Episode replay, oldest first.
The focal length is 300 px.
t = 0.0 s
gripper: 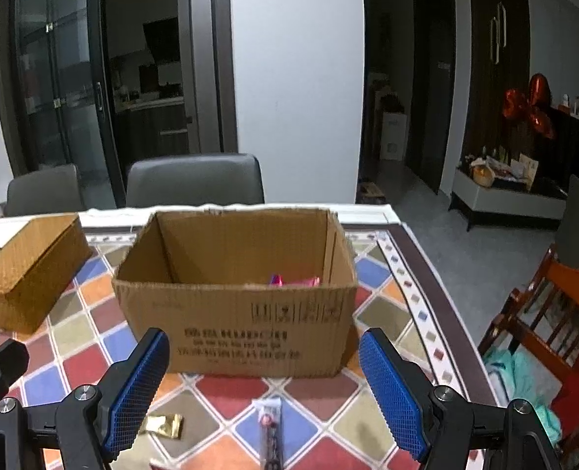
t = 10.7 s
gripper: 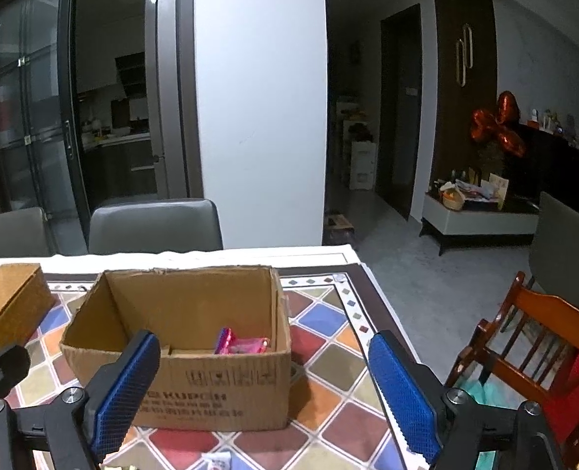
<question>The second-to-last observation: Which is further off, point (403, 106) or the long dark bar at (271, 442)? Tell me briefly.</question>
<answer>That would be point (403, 106).</answer>
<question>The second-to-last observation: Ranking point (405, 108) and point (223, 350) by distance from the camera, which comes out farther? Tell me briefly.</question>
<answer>Point (405, 108), I'd say.</answer>
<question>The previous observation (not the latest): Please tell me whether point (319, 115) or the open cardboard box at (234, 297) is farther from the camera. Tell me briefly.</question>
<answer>It would be point (319, 115).</answer>
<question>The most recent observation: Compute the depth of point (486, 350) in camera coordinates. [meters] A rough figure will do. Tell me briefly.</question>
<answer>It's 0.5 metres away.</answer>
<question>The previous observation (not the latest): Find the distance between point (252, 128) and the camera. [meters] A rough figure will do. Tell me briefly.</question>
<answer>Its depth is about 1.4 metres.</answer>
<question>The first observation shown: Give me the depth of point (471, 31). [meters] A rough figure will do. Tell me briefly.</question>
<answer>Roughly 1.6 metres from the viewpoint.</answer>
